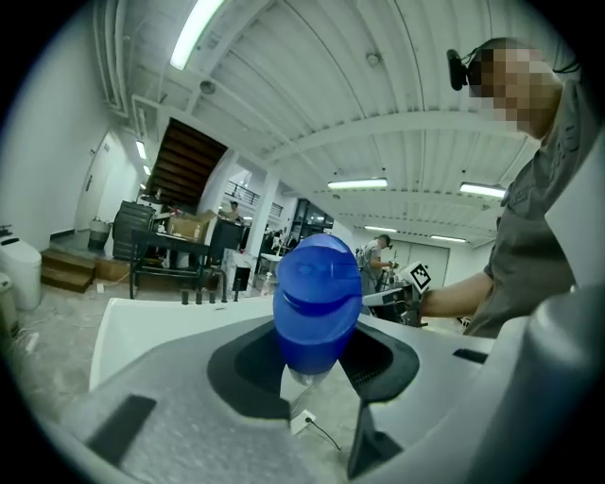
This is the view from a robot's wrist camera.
Measured point to point, the spot at (x=238, y=239) and the blue cap at pixel (x=317, y=303) are 3.1 m apart.
Taking depth into account, the spot at (x=391, y=152) and the spot at (x=419, y=160) are 0.5 m apart.
The picture puts the spot at (x=179, y=281) at a depth of 1.8 m.
Relative to the camera, the spot at (x=238, y=239) sits at a depth of 2.9 m.
In the real scene, the spot at (x=179, y=281) and the spot at (x=219, y=130) are separated by 2.6 m, point to point.
